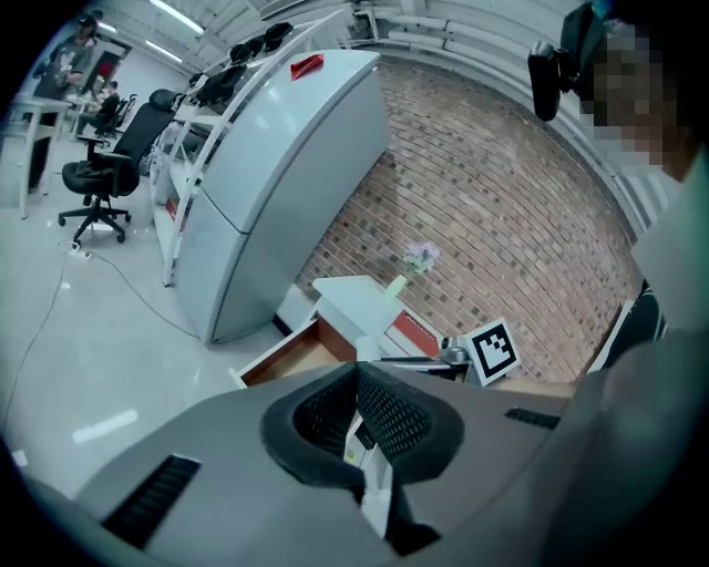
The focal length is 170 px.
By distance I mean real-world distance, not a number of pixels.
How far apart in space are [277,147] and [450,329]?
1.220 metres

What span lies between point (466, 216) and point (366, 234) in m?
0.623

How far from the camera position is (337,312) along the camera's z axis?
1.576 ft

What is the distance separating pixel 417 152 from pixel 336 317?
1.127 metres

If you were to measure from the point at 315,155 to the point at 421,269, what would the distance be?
676 millimetres

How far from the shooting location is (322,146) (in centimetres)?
54.9

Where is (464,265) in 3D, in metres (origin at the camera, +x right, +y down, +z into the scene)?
(0.638, -0.093, 0.869)

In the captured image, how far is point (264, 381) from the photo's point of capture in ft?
1.394

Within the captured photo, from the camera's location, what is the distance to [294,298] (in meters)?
1.176

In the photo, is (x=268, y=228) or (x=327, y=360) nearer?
(x=327, y=360)

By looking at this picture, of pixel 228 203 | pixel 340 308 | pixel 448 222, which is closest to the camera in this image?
pixel 340 308

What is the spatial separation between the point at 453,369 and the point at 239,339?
1169 mm

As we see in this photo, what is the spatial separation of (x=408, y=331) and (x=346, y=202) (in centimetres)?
92.6

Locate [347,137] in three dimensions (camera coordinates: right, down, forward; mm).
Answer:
(-32, -628, 600)

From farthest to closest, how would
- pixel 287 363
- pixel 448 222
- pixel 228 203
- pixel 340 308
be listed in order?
pixel 448 222, pixel 228 203, pixel 287 363, pixel 340 308

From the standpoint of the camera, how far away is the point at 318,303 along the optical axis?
0.510m

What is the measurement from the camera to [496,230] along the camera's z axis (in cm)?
79.2

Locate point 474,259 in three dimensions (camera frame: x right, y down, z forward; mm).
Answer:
(696, -126, 849)

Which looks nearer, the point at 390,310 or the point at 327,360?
the point at 327,360

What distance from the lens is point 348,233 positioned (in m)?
1.067

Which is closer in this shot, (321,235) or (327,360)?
(327,360)

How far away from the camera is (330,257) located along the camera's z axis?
1.116 metres

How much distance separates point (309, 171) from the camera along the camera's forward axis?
596 mm
